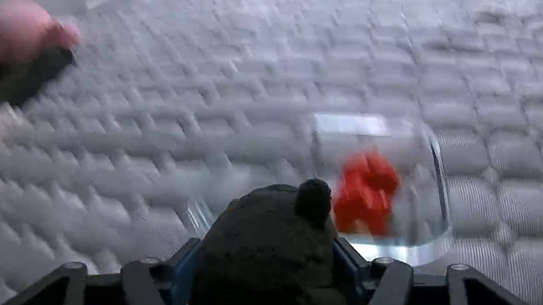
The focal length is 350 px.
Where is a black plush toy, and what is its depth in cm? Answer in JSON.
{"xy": [265, 273], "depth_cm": 10.5}
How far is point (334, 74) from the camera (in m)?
0.419
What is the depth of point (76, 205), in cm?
31.0
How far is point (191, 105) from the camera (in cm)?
40.9
